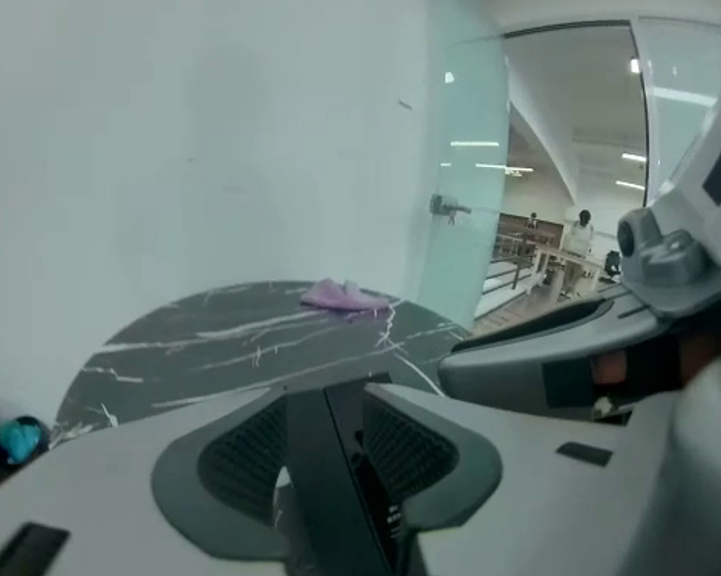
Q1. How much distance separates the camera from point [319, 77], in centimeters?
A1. Approximately 56.7 centimeters.

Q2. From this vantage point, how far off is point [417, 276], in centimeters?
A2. Maybe 117.1 centimeters.

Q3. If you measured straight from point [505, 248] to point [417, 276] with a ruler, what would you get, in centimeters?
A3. Around 325.4 centimeters.

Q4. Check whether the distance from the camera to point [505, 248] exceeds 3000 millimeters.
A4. yes

